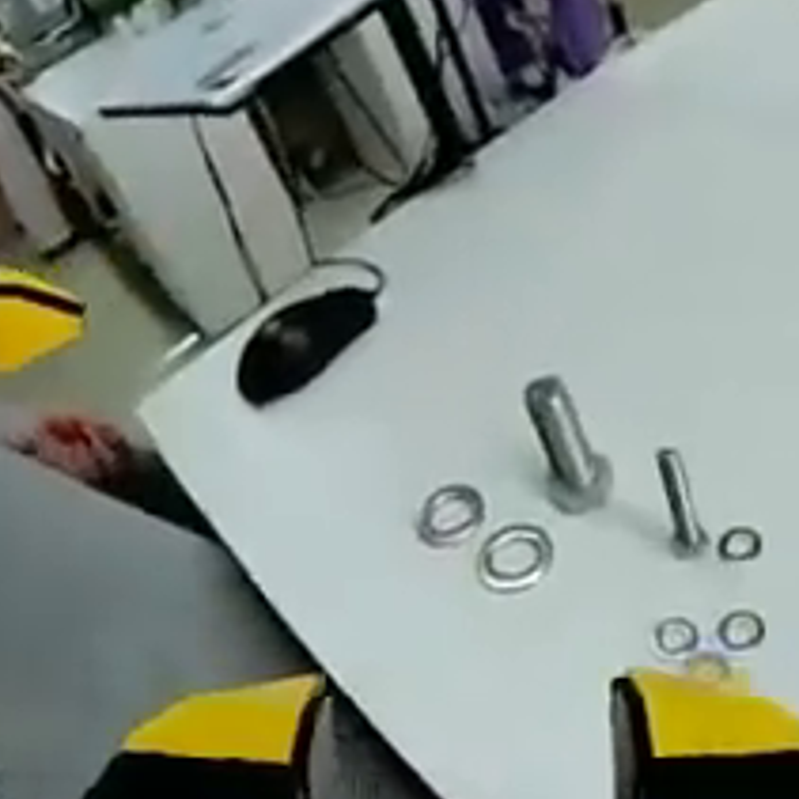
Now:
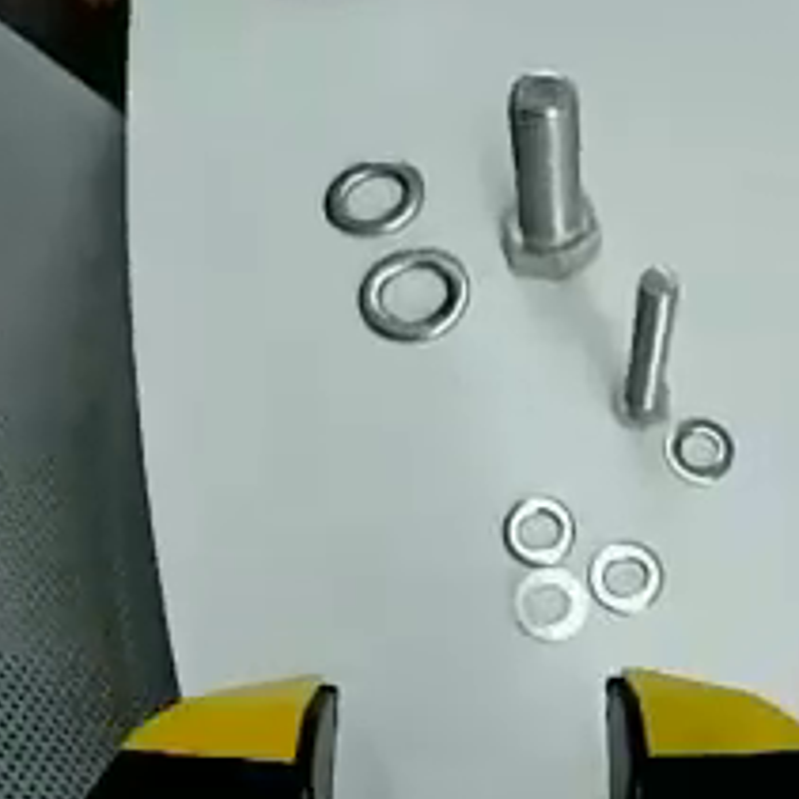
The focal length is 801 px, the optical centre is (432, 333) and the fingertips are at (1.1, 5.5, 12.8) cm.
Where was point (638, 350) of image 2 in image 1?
[675, 509]
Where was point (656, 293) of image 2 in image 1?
[670, 460]
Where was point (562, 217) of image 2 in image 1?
[583, 464]
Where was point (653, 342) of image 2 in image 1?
[680, 497]
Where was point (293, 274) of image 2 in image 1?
[424, 583]
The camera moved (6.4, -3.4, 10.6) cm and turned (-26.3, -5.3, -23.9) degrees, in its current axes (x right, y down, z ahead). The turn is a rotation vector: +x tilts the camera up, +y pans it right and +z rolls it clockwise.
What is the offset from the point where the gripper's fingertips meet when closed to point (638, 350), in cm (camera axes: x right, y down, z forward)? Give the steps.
Match in image 1: (675, 509)
Lens distortion: too large to triangulate
Estimated depth ≈ 19.3 cm
Right of the camera = (x - centre x) * depth / focal length = (638 - 432) * 19.3 / 801 = 5.0 cm
Down from the camera = (y - centre y) * depth / focal length = (350 - 333) * 19.3 / 801 = 0.4 cm
Offset = (right, down, depth) - fingertips = (5.0, 0.4, 19.3) - (1.1, 5.5, 12.8) = (3.9, -5.1, 6.5) cm
If I closed now, would that point be between the fingertips? no
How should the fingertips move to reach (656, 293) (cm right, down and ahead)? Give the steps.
Match in image 1: (670, 460)
Lens distortion: small
Without the rotation = (670, 460) rotated by (26.3, 5.3, 23.9) degrees = (756, 201)
Shift in x = 756 - 656 = 100 px
Pixels from centre = 756 - 432 = 324 px
Depth = (focal length * move right - pixels from centre * move ahead) / shift = (801 * 6.4 - 324 * 10.6) / 100 = (5126.4 - 3434.4) / 100 = 1692 / 100 = 16.9 cm
Right of the camera ≈ 4.9 cm
Down from the camera ≈ -0.9 cm
Offset = (right, down, depth) - fingertips = (4.9, -0.9, 16.9) - (1.1, 5.5, 12.8) = (3.8, -6.4, 4.1) cm
If I closed now, would that point be between the fingertips? no
